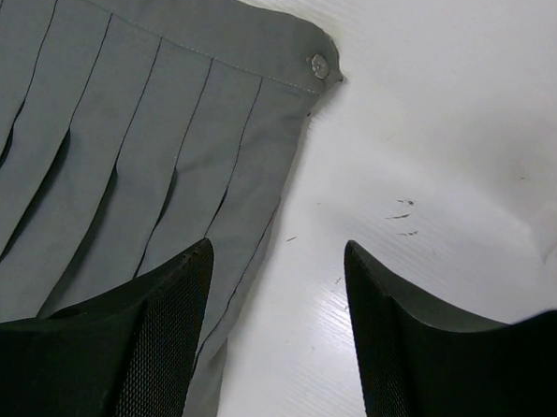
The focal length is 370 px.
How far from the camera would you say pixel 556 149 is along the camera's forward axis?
0.222 meters

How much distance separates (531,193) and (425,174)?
0.068 m

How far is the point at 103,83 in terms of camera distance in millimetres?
267

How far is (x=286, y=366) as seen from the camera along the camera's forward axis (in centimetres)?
30.4

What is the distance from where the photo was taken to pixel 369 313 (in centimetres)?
9.7

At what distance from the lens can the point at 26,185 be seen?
0.296 meters

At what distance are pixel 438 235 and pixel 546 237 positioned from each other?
68 mm

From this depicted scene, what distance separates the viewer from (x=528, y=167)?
22.8 cm

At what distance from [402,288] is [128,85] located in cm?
24.5

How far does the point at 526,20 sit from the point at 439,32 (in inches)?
1.94

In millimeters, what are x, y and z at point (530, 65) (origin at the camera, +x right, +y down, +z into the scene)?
(153, -87, 214)

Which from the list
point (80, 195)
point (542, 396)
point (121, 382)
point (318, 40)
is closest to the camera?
point (542, 396)

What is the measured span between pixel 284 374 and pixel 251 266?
101 mm

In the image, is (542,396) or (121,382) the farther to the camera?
(121,382)

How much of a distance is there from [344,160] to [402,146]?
0.040 meters

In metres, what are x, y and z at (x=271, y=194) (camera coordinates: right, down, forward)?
(-0.005, -0.010, 0.268)

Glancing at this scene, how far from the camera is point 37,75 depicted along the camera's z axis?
0.276 metres

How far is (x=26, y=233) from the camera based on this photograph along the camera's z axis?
1.001 feet

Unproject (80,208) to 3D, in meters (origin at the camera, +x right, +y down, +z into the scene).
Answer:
(-0.156, 0.000, 0.293)

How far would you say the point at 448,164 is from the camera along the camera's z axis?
0.781 feet

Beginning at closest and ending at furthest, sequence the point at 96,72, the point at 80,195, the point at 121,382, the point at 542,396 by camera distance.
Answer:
the point at 542,396, the point at 121,382, the point at 96,72, the point at 80,195

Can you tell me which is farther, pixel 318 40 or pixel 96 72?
pixel 96 72
